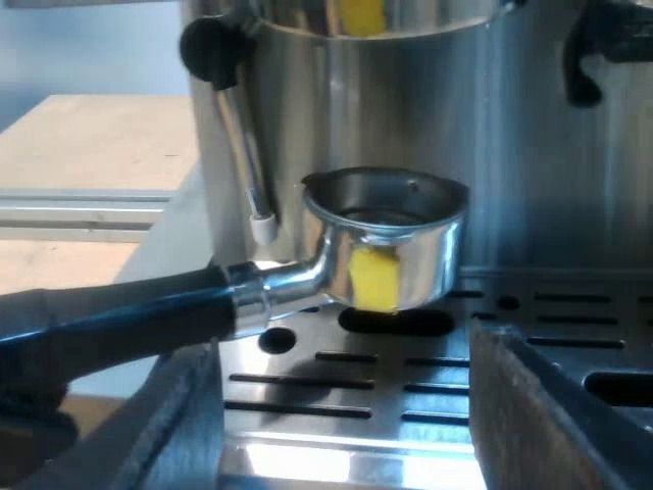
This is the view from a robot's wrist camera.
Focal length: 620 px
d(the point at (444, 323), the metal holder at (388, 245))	9.1 centimetres
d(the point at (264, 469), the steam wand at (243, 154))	14.8 centimetres
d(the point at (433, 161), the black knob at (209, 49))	11.4 centimetres
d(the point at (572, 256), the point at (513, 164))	6.0 centimetres
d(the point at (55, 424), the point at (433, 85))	20.1 centimetres
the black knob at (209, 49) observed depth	27.0 centimetres
